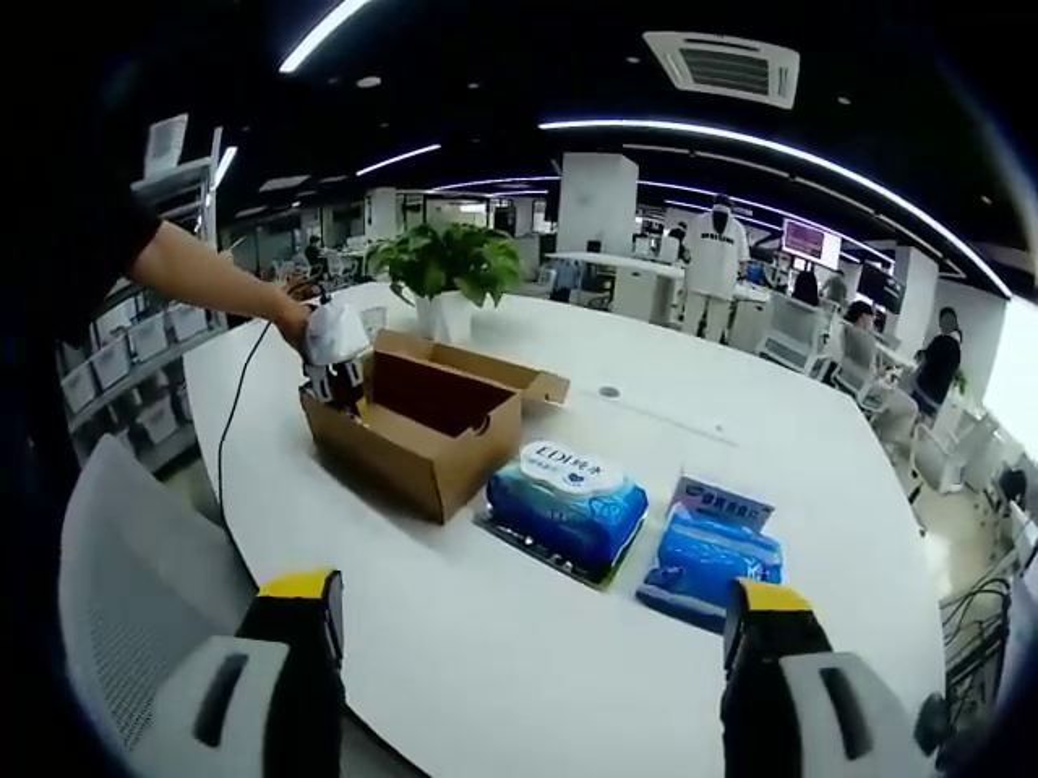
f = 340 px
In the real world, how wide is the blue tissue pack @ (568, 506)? In reality, the blue tissue pack @ (568, 506) is 0.145 m wide.
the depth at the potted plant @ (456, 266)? The potted plant @ (456, 266) lies at roughly 0.710 m from the camera.
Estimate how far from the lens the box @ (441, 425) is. Along the camera's viewing axis, the box @ (441, 425) is 0.494 m out.
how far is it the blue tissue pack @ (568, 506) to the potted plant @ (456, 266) The estimated distance from the potted plant @ (456, 266) to the blue tissue pack @ (568, 506) is 0.630 m.
